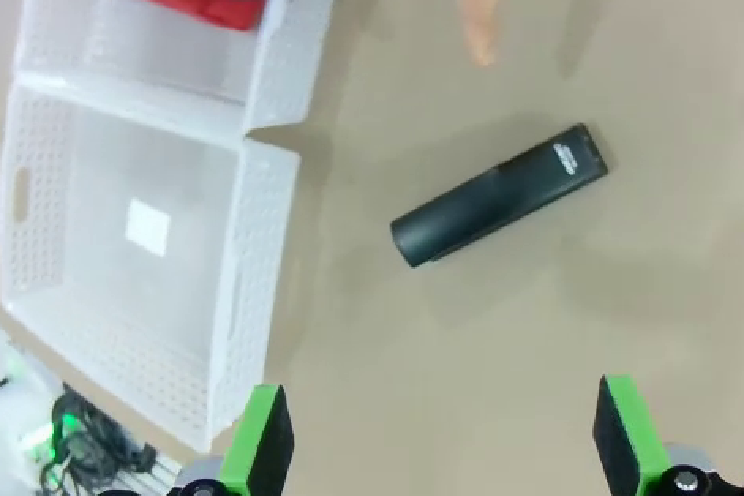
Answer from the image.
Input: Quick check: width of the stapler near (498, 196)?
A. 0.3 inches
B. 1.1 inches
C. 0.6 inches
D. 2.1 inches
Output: B. 1.1 inches
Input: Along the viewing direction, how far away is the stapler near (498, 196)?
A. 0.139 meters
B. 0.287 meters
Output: B. 0.287 meters
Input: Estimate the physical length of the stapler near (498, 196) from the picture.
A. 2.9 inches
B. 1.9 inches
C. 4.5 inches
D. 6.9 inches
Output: C. 4.5 inches
